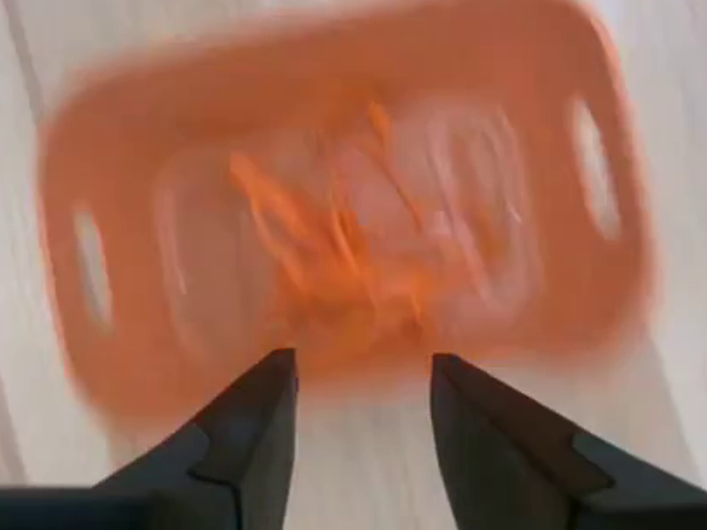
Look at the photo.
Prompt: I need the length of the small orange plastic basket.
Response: ~15.5 centimeters

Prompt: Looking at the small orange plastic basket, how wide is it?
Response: ~10.9 centimeters

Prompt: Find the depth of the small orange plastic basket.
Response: ~18.1 centimeters

